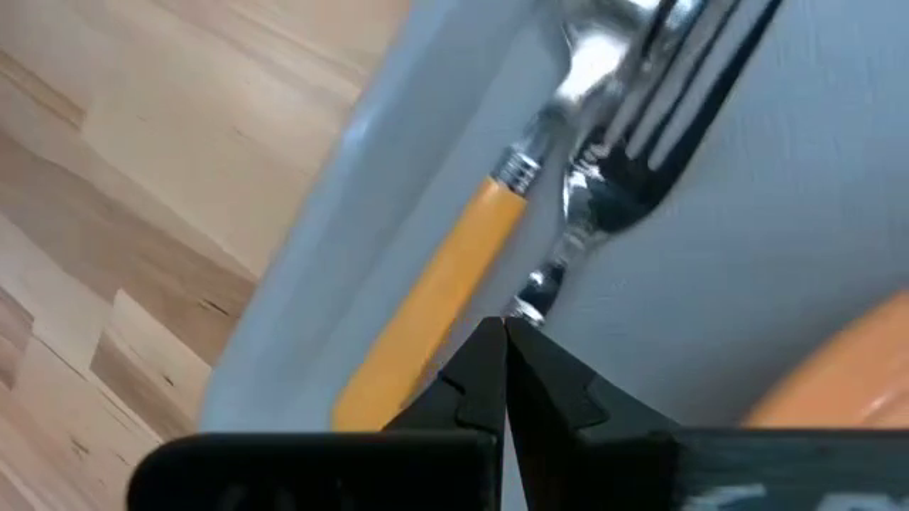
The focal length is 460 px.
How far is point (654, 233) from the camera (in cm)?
11.8
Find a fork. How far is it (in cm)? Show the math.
Position in the image: (617, 186)
Endpoints: (597, 126), (675, 181)
Size in the image = √((675 - 597)² + (181 - 126)²) = 95 px
True size ≈ 2.4 cm
Depth = focal length × true size / size in the image = 460 × 2.4 / 95 = 11.6 cm
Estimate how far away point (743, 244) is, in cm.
11.2
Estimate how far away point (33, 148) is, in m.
0.20
